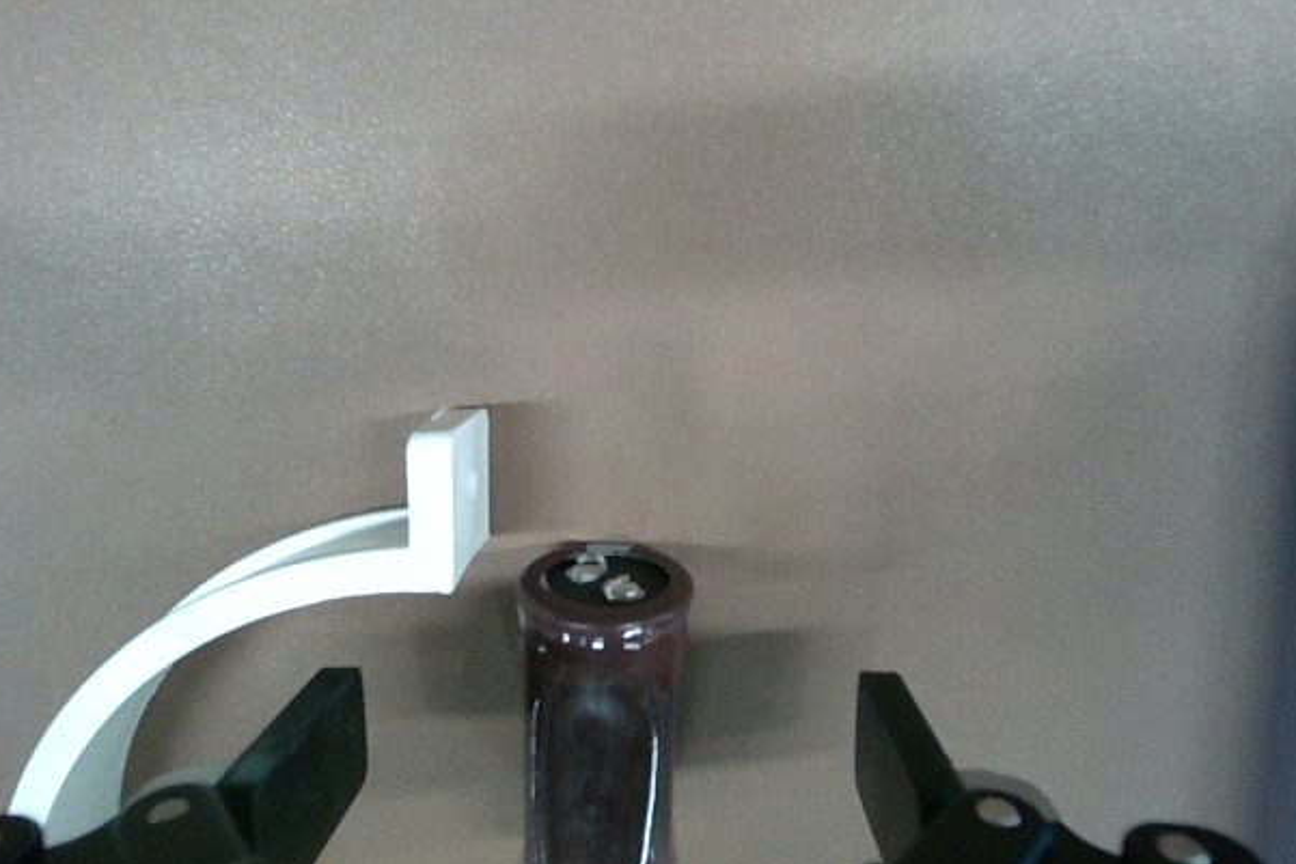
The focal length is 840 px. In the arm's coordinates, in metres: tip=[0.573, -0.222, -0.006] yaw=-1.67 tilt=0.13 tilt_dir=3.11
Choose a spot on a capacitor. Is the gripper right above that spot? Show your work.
Capacitor: pixel (604, 735)
Spot straight below the gripper: (610, 717)
Gap right in the image ≈ 0.001 m
Gap up in the image ≈ 0.014 m (measured in the arm's xy plane; from this camera angle, the point appears below the landing spot)
Image right, in the arm's axes = (cos(yaw), sin(yaw)) = (cos(-1.67), sin(-1.67)) = (-0.099, -0.995)
Image up, in the arm's axes = (-sin(yaw), cos(yaw)) = (0.995, -0.099)
Move = gap right * image right + gap up * image up = 0.001 * (-0.099, -0.995) + 0.014 * (0.995, -0.099) = (0.014, -0.002) m
Goal = tip + move = (0.573, -0.222) + (0.014, -0.002) = (0.587, -0.224) m
Length of the move = sqrt(0.014^2 + (-0.002)^2) = 0.014 m
Lined up (within 0.02 m)? 0.014 < 0.02, so yes
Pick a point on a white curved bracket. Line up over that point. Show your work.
White curved bracket: pixel (287, 578)
Spot straight below the gripper: (610, 717)
Gap right in the image ≈ -0.048 m
Gap up in the image ≈ 0.041 m
Image right, in the arm's axes = (cos(yaw), sin(yaw)) = (cos(-1.67), sin(-1.67)) = (-0.099, -0.995)
Image up, in the arm's axes = (-sin(yaw), cos(yaw)) = (0.995, -0.099)
Move = gap right * image right + gap up * image up = -0.048 * (-0.099, -0.995) + 0.041 * (0.995, -0.099) = (0.046, 0.044) m
Goal = tip + move = (0.573, -0.222) + (0.046, 0.044) = (0.619, -0.178) m
Length of the move = sqrt(0.046^2 + 0.044^2) = 0.064 m
Lined up to begin with (within 0.02 m)? 0.064 >= 0.02, so no
